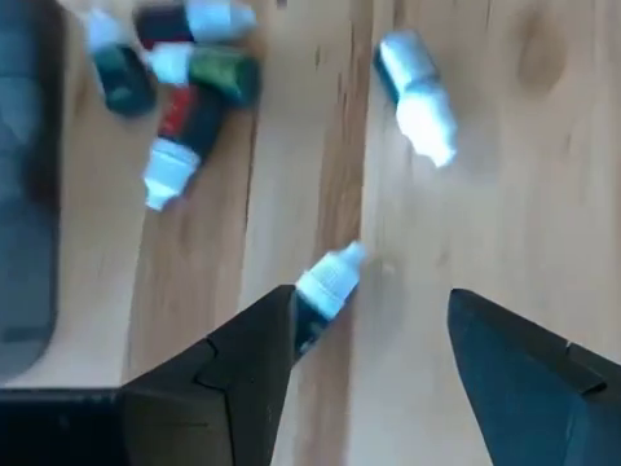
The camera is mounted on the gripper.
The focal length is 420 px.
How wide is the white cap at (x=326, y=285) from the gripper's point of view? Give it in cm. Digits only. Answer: 1.6
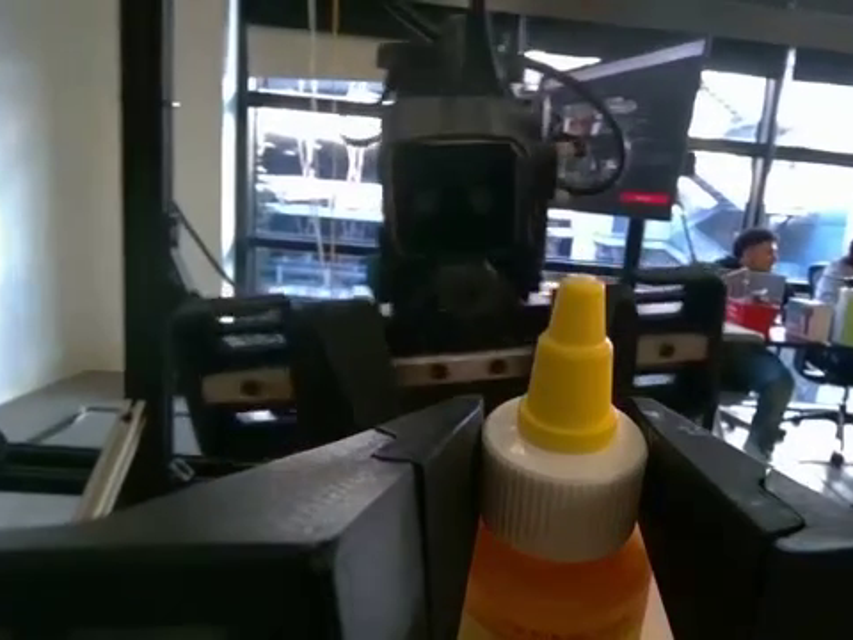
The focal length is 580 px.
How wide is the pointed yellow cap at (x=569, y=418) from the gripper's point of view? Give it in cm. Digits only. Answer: 1.2
